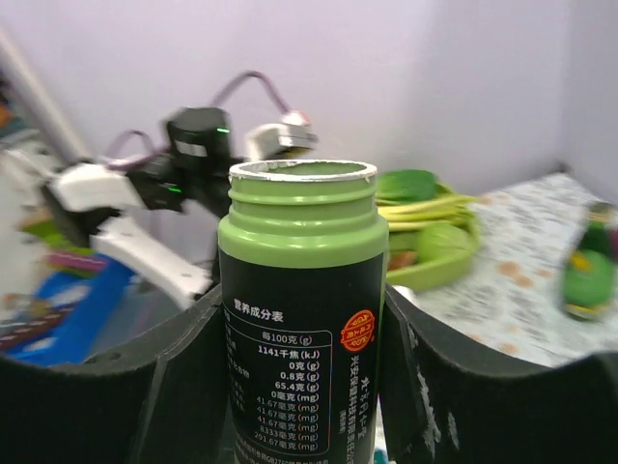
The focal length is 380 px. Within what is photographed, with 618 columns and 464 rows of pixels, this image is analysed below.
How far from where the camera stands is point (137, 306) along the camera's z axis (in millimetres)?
904

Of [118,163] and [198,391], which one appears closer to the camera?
[198,391]

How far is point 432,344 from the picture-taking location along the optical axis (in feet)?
0.27

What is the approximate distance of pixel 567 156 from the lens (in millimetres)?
856

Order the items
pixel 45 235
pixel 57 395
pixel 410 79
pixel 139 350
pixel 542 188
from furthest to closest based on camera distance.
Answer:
pixel 45 235 > pixel 542 188 > pixel 410 79 > pixel 139 350 > pixel 57 395

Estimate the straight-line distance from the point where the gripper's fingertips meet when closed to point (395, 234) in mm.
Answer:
596

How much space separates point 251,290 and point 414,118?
2.617 feet

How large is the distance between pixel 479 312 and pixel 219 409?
593mm

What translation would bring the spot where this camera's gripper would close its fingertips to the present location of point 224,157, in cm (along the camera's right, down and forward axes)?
(-9.1, -10.5, 26.2)

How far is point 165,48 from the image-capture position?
2.296 ft

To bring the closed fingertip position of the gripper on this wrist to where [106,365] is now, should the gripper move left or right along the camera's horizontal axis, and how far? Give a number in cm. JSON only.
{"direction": "left", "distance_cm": 3.4}

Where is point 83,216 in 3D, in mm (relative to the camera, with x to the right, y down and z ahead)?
(-352, -31, 586)

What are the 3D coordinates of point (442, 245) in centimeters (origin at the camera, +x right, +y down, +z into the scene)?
(22.7, 1.5, 64.5)

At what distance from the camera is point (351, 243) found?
0.09m

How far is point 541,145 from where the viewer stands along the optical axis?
866 millimetres

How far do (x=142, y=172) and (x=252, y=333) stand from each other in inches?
16.39

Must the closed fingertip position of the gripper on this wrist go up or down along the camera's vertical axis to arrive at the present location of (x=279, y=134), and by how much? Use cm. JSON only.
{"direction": "up", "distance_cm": 11.5}

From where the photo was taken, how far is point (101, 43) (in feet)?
2.25

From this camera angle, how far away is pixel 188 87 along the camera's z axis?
74.2 centimetres

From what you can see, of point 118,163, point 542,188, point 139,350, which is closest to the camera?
point 139,350

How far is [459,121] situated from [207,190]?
2.037 feet

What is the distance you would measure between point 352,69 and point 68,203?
1.829 feet

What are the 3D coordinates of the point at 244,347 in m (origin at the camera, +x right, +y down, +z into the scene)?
(-0.018, 0.030, 0.103)

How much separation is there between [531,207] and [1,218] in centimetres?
143.3

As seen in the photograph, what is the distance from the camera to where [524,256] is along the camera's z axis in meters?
0.68

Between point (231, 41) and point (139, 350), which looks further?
point (231, 41)
